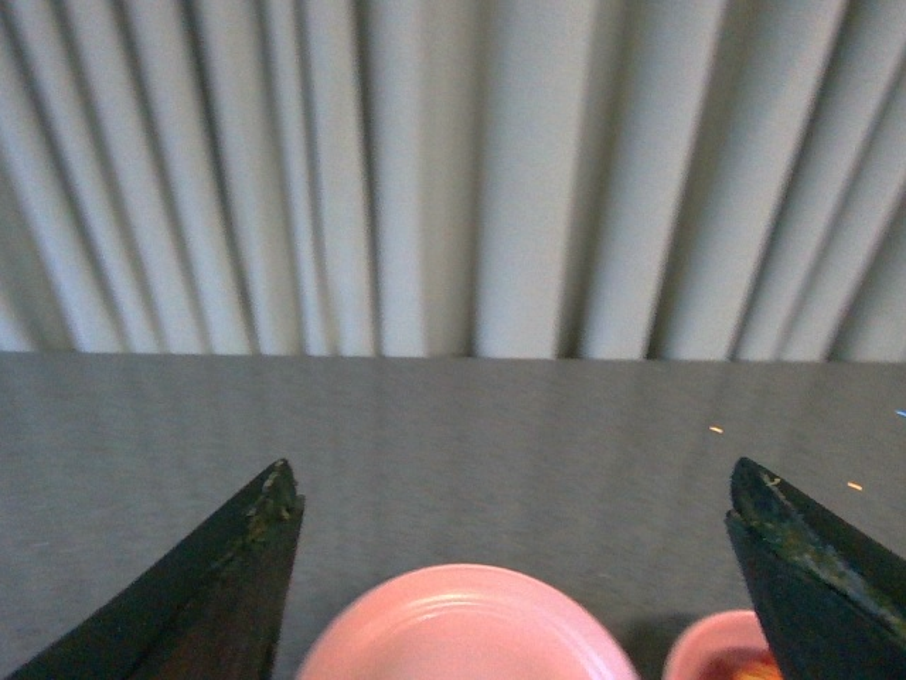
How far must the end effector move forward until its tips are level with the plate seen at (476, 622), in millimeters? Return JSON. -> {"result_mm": 151}
